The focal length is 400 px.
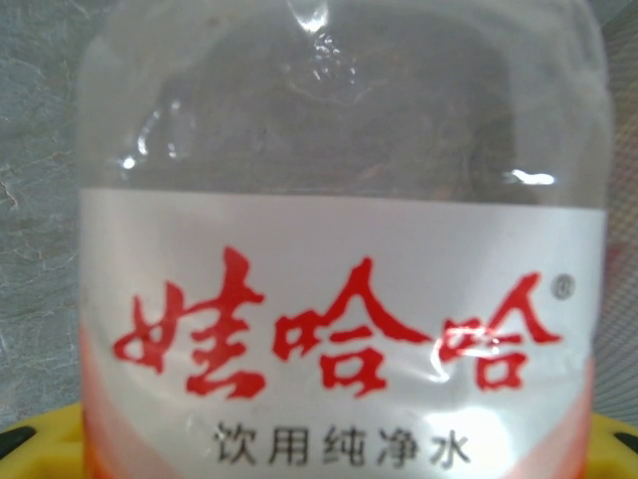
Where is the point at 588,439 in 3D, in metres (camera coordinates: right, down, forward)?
(0.043, 0.032, 0.063)

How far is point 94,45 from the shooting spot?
20.8cm

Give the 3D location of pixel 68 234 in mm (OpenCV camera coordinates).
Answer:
(-122, -2, 190)

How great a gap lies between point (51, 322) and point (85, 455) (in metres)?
0.154

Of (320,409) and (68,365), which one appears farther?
(68,365)

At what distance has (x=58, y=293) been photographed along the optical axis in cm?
18.4

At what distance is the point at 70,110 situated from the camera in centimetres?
20.1

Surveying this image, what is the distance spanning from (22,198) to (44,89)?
5.9cm

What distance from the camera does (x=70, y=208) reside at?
0.192 metres

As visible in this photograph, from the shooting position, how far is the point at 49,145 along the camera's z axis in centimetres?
19.5

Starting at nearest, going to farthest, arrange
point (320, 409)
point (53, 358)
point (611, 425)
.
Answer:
point (320, 409)
point (611, 425)
point (53, 358)

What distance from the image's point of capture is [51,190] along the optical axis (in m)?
0.192

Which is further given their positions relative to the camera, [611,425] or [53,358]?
[53,358]

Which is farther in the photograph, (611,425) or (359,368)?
(611,425)

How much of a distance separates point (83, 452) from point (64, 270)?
15.7 centimetres

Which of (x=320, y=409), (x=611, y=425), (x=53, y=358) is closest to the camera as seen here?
(x=320, y=409)

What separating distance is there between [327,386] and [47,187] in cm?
20.5

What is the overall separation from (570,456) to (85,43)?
26.0 cm

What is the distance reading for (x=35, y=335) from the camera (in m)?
0.179

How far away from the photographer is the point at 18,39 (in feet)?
0.661

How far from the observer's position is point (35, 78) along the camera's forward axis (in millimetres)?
200

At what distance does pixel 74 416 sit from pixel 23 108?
19.3cm

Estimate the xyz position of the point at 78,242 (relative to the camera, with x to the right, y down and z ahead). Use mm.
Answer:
(-117, 1, 190)
